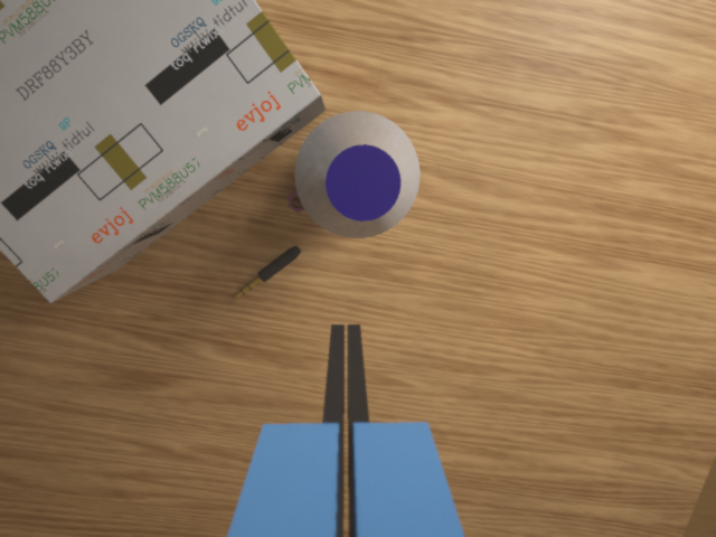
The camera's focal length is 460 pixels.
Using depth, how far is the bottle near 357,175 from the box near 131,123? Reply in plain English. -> The actual distance between the bottle near 357,175 and the box near 131,123 is close to 6.9 inches.
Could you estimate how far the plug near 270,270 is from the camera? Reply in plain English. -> The z-distance from the camera to the plug near 270,270 is 15.6 inches.
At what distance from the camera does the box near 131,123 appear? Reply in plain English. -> Relative to the camera, the box near 131,123 sits at a depth of 11.0 inches.
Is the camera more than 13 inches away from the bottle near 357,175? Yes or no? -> No.
